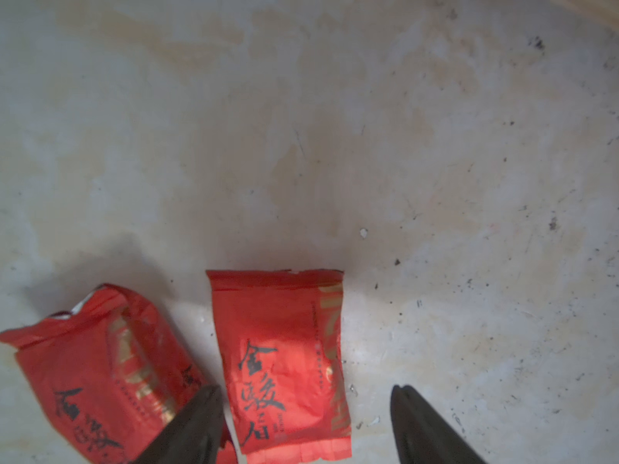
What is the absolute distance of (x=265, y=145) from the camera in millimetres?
103

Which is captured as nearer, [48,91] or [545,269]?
[48,91]

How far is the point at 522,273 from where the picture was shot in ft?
0.421

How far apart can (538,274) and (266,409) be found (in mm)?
141

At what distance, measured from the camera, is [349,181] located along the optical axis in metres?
0.109

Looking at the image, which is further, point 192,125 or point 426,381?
point 426,381

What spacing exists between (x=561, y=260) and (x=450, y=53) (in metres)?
0.104

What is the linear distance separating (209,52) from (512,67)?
11.3 centimetres

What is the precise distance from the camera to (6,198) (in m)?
0.096

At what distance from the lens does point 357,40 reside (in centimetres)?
9.8

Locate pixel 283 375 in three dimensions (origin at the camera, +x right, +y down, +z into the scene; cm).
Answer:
(-1.1, 5.6, 10.4)

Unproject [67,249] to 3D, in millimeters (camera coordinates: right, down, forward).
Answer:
(-100, 7, 103)

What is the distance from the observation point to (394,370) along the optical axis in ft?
0.438

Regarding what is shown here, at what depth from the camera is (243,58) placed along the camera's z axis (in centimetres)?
9.5

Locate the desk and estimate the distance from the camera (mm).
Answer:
(320, 140), 104 mm

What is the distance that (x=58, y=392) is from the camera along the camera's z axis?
3.70 inches
